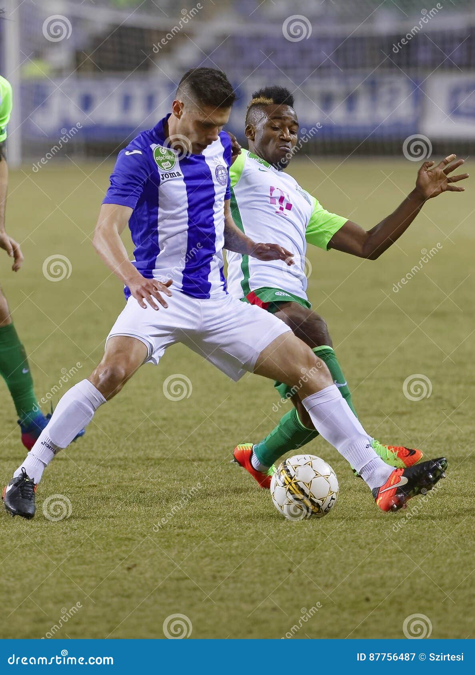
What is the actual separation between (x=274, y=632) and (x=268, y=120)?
4377mm

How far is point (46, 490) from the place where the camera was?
9.12 m

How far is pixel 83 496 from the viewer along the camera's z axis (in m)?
8.95

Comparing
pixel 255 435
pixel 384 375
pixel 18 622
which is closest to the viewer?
pixel 18 622

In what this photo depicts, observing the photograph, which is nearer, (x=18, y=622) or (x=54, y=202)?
(x=18, y=622)

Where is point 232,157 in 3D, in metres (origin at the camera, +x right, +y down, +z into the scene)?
(-0.03, -0.88, 9.00)

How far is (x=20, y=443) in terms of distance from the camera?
1108cm

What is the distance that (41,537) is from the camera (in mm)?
7637

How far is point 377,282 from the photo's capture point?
78.8 ft

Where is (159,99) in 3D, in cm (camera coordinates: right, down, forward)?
(-239, -734, 5712)

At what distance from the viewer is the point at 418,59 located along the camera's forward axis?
57.8m

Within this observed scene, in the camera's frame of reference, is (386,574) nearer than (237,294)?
Yes

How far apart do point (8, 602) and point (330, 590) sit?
1.12 m

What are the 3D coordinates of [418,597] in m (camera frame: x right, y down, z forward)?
(0.62, 0.89, 6.37)

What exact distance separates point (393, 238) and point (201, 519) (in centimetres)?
189

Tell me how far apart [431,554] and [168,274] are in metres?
1.81

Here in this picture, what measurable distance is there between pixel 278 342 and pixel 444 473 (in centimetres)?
136

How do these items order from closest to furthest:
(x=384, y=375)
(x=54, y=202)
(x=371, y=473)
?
1. (x=371, y=473)
2. (x=384, y=375)
3. (x=54, y=202)

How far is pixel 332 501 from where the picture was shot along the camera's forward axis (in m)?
8.25

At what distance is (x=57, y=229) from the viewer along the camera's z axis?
3378cm

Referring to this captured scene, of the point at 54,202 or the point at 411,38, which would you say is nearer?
the point at 54,202

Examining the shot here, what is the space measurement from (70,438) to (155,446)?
9.85 feet

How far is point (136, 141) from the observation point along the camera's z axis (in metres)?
8.08
